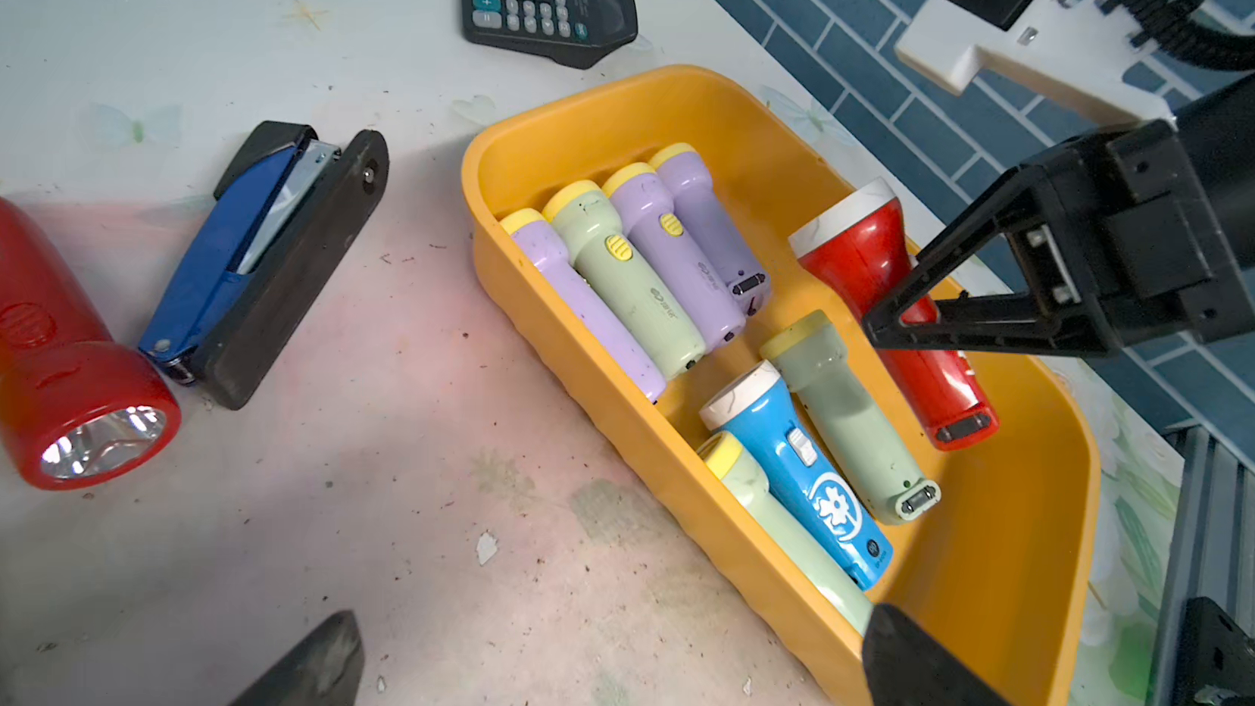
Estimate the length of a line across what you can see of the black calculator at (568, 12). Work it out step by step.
Physical size ≈ 14.6 cm
Edge pixels: (462, 7), (636, 16)
Size in the image = √((636 - 462)² + (16 - 7)²) = 174 px
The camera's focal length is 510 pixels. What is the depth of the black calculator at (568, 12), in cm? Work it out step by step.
Depth = focal length × physical size / size in the image = 510 × 14.6 / 174 = 42.8 cm
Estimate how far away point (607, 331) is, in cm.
26.9
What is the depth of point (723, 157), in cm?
39.6
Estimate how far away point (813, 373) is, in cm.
29.6
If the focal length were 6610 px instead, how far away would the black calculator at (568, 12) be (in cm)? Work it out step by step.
Depth = focal length × physical size / size in the image = 6610 × 14.6 / 174 = 554.6 cm
